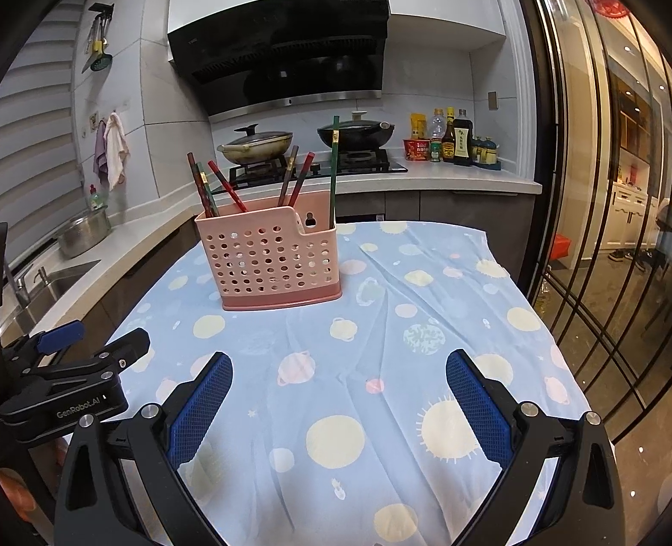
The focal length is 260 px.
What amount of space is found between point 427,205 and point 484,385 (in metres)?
0.854

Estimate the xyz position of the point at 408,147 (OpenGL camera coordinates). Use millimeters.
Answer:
(339, 598, -1127)

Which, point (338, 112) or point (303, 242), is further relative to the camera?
point (338, 112)

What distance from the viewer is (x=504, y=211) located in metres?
0.840

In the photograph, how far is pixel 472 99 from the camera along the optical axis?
1092mm

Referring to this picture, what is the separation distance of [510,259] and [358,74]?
1.076m

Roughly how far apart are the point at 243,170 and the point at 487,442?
1.199 metres

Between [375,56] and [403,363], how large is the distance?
1.232m

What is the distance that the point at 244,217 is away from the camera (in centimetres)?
30.4

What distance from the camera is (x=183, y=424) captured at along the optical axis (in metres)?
0.064

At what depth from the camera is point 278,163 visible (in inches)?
43.52

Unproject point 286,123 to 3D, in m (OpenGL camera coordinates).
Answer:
(-0.255, 0.773, -1.198)

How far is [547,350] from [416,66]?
4.677ft

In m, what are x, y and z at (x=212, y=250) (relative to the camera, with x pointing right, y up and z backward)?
(-0.167, 0.031, -0.331)

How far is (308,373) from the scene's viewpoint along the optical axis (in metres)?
0.270

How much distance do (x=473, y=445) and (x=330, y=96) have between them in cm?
137.0

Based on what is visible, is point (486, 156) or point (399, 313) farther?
point (486, 156)

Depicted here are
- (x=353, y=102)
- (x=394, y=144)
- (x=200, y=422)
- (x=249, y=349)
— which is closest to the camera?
(x=200, y=422)

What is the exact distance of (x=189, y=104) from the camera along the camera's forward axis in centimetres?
94.0

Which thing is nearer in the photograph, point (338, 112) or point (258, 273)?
point (258, 273)

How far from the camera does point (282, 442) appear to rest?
0.656 feet

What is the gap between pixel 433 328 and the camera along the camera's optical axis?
0.311m

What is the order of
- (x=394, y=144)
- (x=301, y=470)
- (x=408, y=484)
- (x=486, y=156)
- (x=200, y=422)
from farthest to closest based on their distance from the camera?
(x=394, y=144) → (x=486, y=156) → (x=301, y=470) → (x=408, y=484) → (x=200, y=422)
